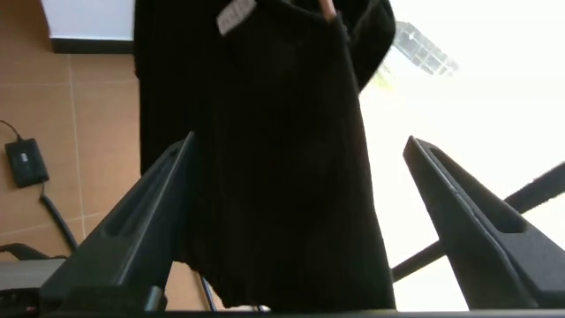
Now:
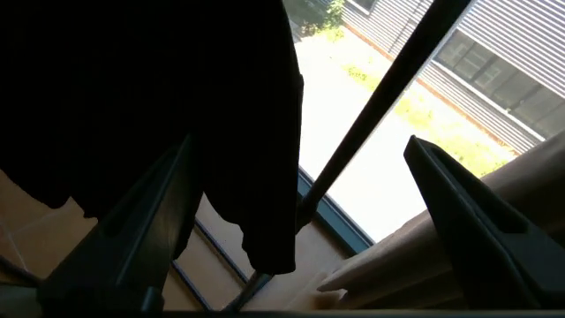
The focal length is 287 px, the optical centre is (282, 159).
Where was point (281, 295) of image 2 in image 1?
out of view
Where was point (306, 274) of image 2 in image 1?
out of view
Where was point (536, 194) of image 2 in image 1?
out of view
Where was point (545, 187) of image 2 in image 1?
out of view
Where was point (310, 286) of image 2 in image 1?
out of view
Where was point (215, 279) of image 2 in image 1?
out of view
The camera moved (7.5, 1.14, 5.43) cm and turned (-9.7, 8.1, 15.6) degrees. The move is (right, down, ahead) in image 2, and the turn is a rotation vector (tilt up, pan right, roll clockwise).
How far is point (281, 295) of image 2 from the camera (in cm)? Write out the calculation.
Match in image 1: out of view, so can't triangulate
Depth by eye ≈ 107.9 cm
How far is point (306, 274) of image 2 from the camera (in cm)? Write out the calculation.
Match in image 1: out of view, so can't triangulate
Depth by eye ≈ 114.2 cm
